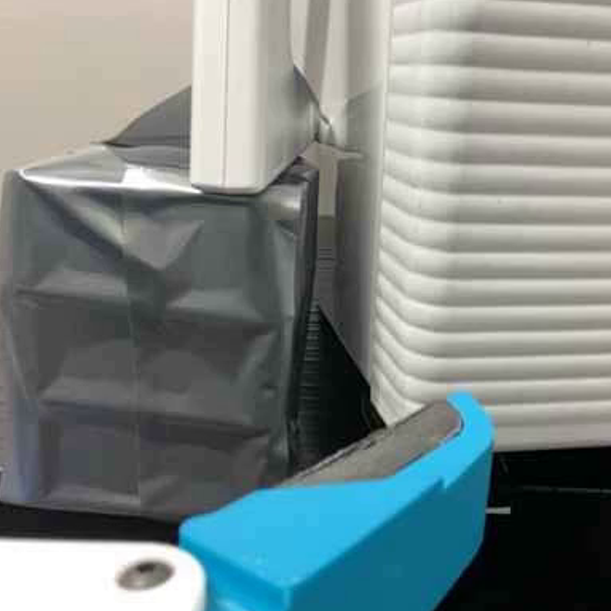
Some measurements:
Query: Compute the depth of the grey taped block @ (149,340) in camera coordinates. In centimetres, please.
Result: 21.1 cm
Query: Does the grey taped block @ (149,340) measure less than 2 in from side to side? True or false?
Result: false
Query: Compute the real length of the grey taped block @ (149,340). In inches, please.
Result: 5.7 in
